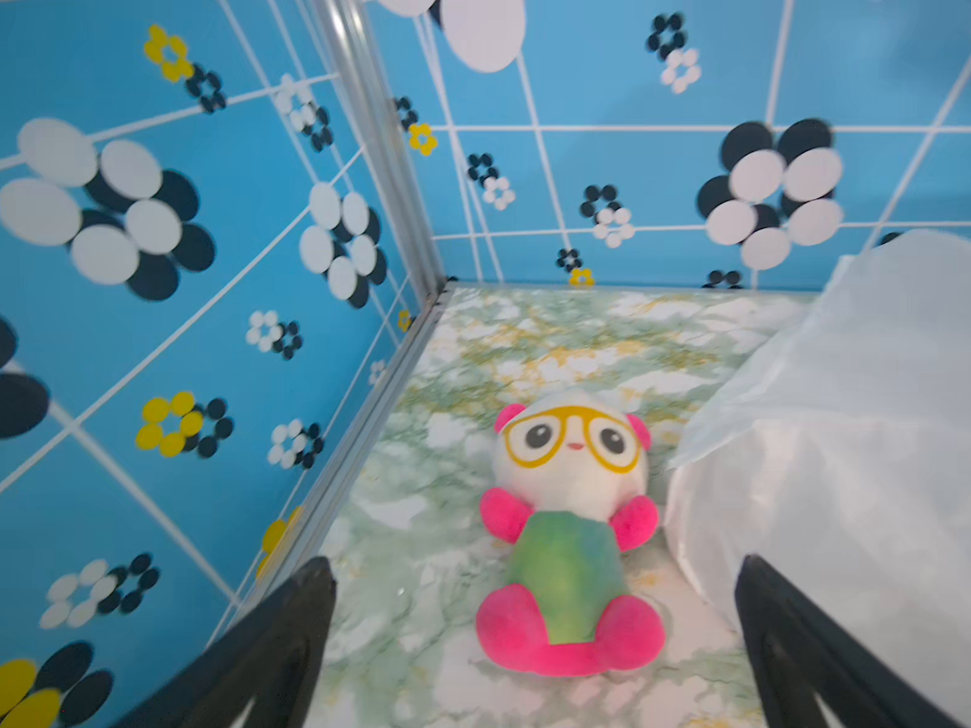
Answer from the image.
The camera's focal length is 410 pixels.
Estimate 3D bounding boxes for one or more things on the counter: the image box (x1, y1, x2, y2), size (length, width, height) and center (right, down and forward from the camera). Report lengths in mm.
- pink panda plush toy: [476, 389, 665, 677]; [167, 120, 81]; [64, 112, 307] mm

